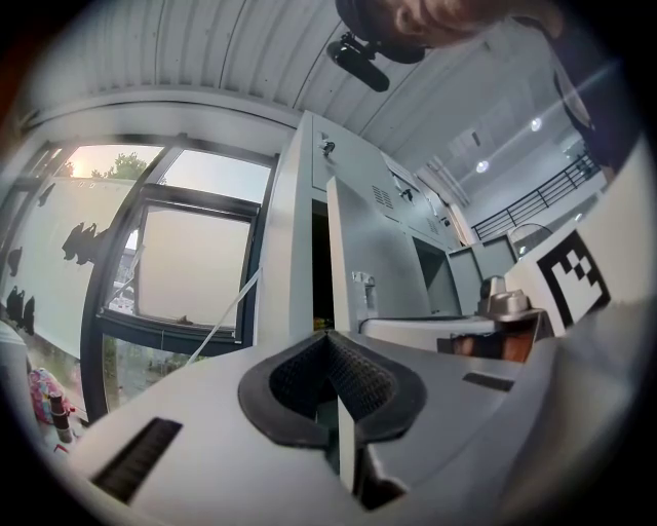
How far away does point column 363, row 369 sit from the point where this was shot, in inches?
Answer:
It's roughly 2.8 inches from the lens.
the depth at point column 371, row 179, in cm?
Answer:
Estimated at 40.6 centimetres.
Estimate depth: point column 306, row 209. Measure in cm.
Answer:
Looks like 24.3 centimetres.
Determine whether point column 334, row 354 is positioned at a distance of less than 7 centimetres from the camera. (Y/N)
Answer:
N
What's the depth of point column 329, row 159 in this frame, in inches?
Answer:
Looks like 13.4 inches.
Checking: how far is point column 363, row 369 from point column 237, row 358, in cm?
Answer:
Close to 6.9 centimetres.
